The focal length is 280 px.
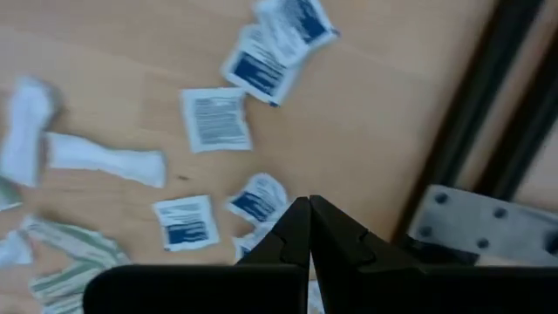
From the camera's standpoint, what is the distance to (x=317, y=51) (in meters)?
0.207

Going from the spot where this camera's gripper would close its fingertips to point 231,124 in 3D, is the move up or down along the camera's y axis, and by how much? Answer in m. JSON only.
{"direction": "up", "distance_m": 0.046}

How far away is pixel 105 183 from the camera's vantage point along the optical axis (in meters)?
0.231

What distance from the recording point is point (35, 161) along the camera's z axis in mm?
220

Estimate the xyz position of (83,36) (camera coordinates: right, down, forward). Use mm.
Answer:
(-138, -86, 196)

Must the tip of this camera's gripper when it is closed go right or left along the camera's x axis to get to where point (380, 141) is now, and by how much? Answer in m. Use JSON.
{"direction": "right", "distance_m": 0.072}

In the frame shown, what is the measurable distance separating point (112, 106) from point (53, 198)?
97 mm

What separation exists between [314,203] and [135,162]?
180 millimetres

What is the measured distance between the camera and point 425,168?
24.0 cm

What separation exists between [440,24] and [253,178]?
0.601ft

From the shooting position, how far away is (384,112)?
223 mm

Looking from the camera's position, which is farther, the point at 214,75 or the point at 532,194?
the point at 532,194

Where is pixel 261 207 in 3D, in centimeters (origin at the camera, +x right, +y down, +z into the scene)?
(-1.5, 4.1, 24.4)

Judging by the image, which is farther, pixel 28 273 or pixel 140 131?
pixel 28 273

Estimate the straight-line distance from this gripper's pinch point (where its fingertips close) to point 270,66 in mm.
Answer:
131

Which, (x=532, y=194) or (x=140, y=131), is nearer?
(x=140, y=131)

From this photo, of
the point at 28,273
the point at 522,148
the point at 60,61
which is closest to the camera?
the point at 60,61

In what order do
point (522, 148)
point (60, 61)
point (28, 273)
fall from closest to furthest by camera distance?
point (60, 61)
point (522, 148)
point (28, 273)

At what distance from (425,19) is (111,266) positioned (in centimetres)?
32.6

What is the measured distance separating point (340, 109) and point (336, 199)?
77 mm

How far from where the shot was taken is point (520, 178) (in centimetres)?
22.8

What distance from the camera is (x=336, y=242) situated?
6.9 centimetres

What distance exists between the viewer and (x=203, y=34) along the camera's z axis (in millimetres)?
200

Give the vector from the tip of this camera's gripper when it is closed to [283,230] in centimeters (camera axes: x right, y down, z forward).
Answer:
(-0.9, 0.0, -3.5)

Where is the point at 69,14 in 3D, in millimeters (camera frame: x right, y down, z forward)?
(-144, -99, 192)

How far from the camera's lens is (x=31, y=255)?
9.67 inches

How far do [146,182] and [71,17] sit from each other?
0.128 m
